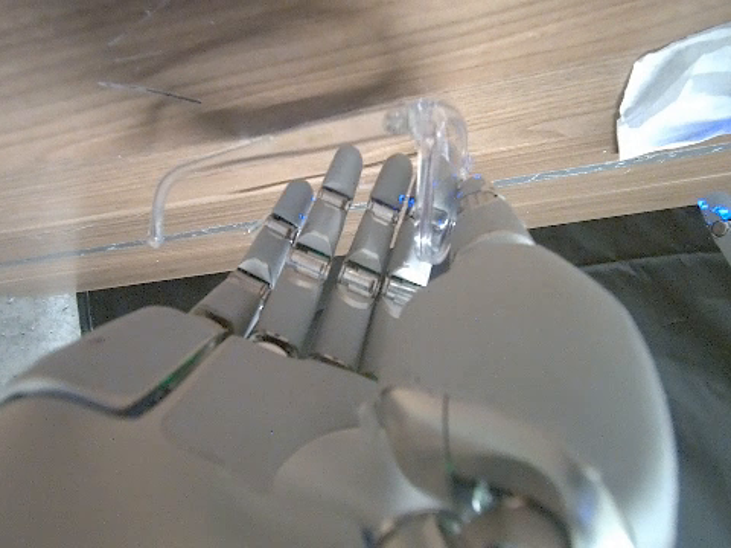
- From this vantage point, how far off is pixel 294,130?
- 186 mm
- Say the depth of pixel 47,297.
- 644 mm
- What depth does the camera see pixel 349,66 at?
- 145 mm
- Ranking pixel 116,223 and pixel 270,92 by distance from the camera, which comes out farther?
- Pixel 116,223
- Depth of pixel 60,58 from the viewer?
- 119 mm
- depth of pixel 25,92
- 131 mm
